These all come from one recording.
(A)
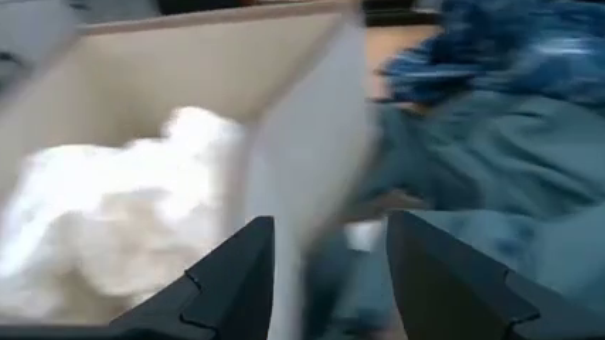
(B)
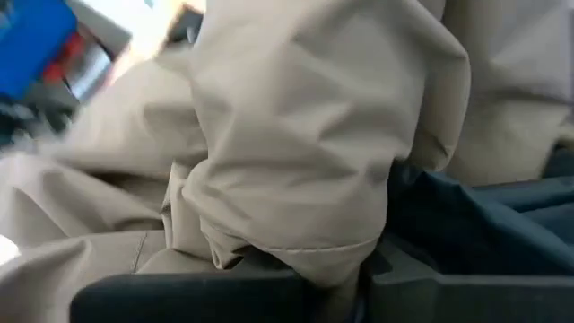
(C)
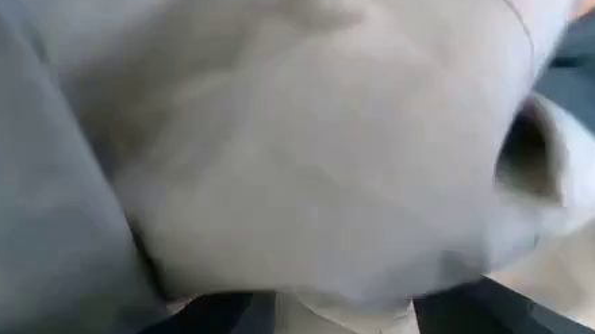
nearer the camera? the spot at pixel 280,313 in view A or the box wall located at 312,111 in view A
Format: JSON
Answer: {"value": "spot at pixel 280,313 in view A"}
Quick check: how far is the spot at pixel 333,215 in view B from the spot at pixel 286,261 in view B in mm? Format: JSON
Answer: {"value_mm": 15}
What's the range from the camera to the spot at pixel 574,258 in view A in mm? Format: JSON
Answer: {"value_mm": 251}
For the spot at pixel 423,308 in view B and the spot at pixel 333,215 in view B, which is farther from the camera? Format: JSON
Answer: {"value": "spot at pixel 333,215 in view B"}
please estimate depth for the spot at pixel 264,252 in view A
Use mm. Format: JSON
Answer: {"value_mm": 85}
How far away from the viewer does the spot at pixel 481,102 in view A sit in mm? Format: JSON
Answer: {"value_mm": 408}
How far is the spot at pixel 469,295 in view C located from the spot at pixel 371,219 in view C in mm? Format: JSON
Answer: {"value_mm": 22}
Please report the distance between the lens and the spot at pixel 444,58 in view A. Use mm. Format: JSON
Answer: {"value_mm": 503}
